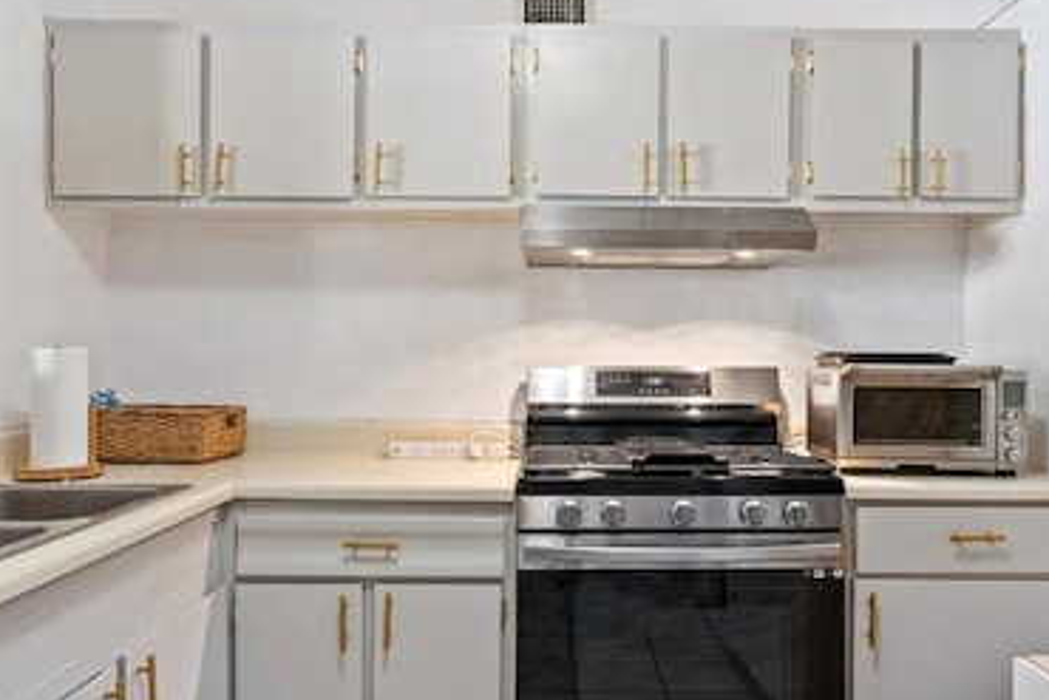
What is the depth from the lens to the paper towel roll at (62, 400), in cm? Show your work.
Edge pixels: (58, 346), (58, 470)
True size across the view: about 29.4 cm
Apparent size = 470 - 346 = 124 px
Focal length: about 960 px
Distance = focal length * true size / apparent size = 960 * 29.4 / 124 = 227.6 cm
